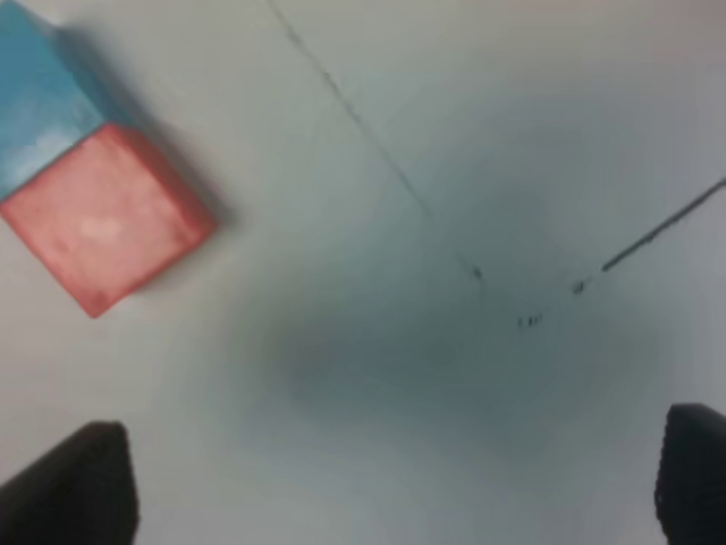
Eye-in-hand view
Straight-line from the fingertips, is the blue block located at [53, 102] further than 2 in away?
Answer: Yep.
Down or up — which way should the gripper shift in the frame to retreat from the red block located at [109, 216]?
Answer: down
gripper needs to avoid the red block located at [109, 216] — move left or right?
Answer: right
